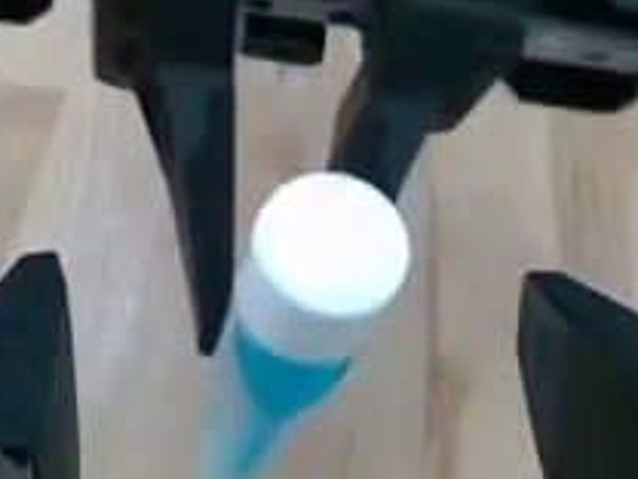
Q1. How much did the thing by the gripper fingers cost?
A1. Can't tell from the photo.

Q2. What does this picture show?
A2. A close-up of a white-topped tube-like object with a blue part, near dark gripper fingers over a light wood-grain surface.

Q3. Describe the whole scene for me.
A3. A tube-like object with a white round top and a blue section below it stands or hangs in the middle of the view, blurring toward the bottom. Dark gripper fingers come down from the top edge near it, and more dark parts show at the left and right edges. The background is a light wood-grain surface.

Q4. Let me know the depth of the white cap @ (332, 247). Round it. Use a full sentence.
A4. Measured from the camera, the white cap @ (332, 247) is 15 centimeters away.

